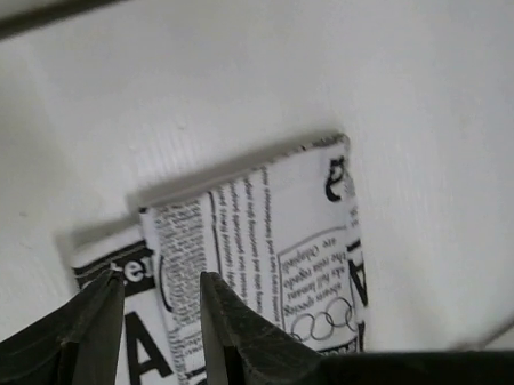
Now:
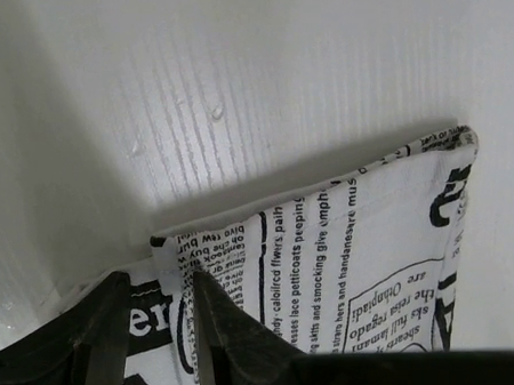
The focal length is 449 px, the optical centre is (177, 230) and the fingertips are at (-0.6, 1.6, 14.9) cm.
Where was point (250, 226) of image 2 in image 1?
[203, 200]
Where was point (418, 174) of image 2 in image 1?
[309, 163]
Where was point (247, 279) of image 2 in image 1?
[206, 242]
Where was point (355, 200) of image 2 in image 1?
[268, 181]
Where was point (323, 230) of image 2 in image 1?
[250, 202]
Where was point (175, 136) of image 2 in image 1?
[157, 140]
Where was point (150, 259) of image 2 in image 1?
[139, 224]
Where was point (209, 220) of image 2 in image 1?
[176, 195]
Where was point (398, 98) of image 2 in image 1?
[299, 116]
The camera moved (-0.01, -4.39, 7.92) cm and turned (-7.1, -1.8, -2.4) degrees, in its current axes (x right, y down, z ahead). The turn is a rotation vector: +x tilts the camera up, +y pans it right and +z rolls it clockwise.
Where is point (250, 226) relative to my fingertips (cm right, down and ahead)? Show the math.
In image 1: (203, 200)
Lens distortion: small
Without the rotation = (203, 200) rotated by (7.1, 1.8, 2.4) degrees = (220, 145)
Disparity in y = 145 - 226 = -81 px
Pixels from centre = 145 - 230 = -85 px
Depth = (focal length · move down - pixels from centre · move ahead) / disparity = (449 · (-4.39) - (-85) · 7.92) / (-81) = (-1971.11 - (-673.2)) / (-81) = -1297.91 / (-81) = 16.0 cm
Right of the camera = (x - centre x) · depth / focal length = (250 - 177) · 16.0 / 449 = 2.6 cm
Down from the camera = (y - centre y) · depth / focal length = (226 - 230) · 16.0 / 449 = -0.1 cm
Offset = (right, down, depth) - fingertips = (2.6, -0.1, 16.0) - (-0.6, 1.6, 14.9) = (3.2, -1.7, 1.1) cm
Between the fingers? no
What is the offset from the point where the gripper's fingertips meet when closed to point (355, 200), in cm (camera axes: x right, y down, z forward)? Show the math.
In image 1: (268, 181)
Lens distortion: small
Without the rotation = (268, 181) rotated by (7.1, 1.8, 2.4) degrees = (288, 127)
Disparity in y = 127 - 200 = -73 px
Pixels from centre = 127 - 230 = -103 px
Depth = (focal length · move down - pixels from centre · move ahead) / disparity = (449 · (-4.39) - (-103) · 7.92) / (-73) = (-1971.11 - (-815.76)) / (-73) = -1155.35 / (-73) = 15.8 cm
Right of the camera = (x - centre x) · depth / focal length = (355 - 177) · 15.8 / 449 = 6.3 cm
Down from the camera = (y - centre y) · depth / focal length = (200 - 230) · 15.8 / 449 = -1.1 cm
Offset = (right, down, depth) - fingertips = (6.3, -1.1, 15.8) - (-0.6, 1.6, 14.9) = (6.9, -2.7, 0.9) cm
Between the fingers? no
